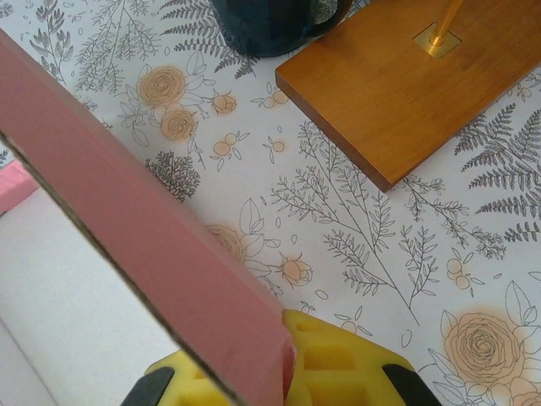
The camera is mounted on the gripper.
the spot at pixel (72,312) observed depth: 8 inches
sensor-to-spot at pixel (259,98) distance: 10 inches
camera range to the spot at pixel (465,55): 9 inches
the spot at pixel (243,236) distance from viewpoint: 9 inches
the spot at pixel (221,117) depth (from camera): 10 inches
the spot at pixel (359,84) depth from viewpoint: 9 inches
the spot at pixel (2,254) distance from lens: 9 inches
